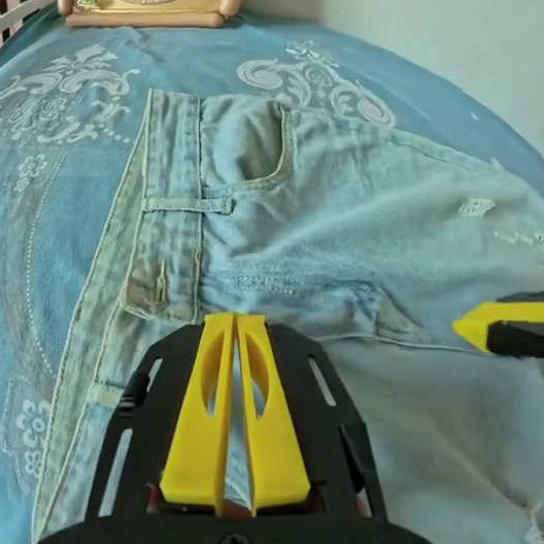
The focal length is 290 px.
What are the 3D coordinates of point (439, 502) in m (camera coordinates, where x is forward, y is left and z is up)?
(0.216, -0.191, -0.230)

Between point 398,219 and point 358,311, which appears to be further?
point 398,219

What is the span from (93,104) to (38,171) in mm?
157

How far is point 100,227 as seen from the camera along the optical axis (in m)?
0.283

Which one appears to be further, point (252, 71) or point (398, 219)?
point (252, 71)

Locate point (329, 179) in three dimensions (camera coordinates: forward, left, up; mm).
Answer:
(384, -77, 125)

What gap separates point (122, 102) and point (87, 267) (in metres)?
0.301

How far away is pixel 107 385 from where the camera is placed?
0.656 feet

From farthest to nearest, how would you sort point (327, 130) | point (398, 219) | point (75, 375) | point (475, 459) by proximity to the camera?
point (327, 130), point (398, 219), point (475, 459), point (75, 375)

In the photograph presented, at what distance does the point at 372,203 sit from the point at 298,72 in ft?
1.161

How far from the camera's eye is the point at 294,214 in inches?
12.58

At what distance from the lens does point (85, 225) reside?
0.280 meters

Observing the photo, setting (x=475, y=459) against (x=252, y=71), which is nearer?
(x=475, y=459)

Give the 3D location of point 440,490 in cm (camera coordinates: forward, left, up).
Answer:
(22.1, -19.0, -21.8)

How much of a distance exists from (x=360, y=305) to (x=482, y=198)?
372 millimetres

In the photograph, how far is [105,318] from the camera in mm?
231

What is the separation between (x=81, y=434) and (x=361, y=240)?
1.082 ft

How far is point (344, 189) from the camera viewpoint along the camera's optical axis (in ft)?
1.271

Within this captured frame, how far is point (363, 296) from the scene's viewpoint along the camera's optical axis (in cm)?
28.5

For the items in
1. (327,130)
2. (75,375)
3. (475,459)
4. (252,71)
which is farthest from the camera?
(252,71)

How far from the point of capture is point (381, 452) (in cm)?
22.9

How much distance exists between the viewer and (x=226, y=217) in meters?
0.292

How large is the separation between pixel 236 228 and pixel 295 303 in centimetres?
9.4
